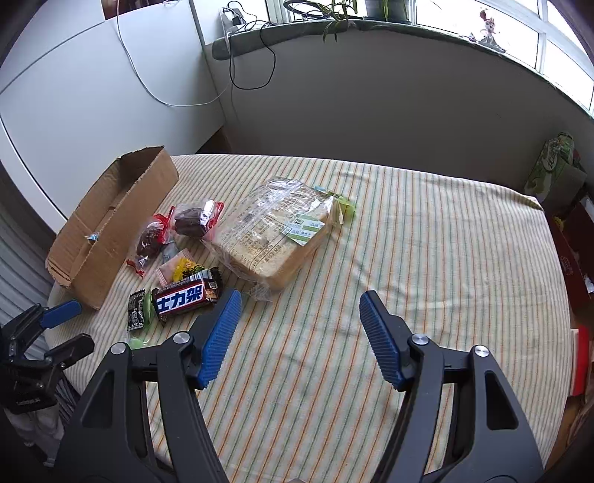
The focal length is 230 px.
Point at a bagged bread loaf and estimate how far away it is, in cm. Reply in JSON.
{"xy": [264, 240], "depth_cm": 18.8}
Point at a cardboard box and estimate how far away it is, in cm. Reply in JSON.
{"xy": [129, 191], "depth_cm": 23.5}
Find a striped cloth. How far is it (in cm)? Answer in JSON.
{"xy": [459, 257], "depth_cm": 19.0}
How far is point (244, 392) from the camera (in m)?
0.147
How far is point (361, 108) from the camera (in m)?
0.552
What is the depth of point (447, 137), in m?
0.515
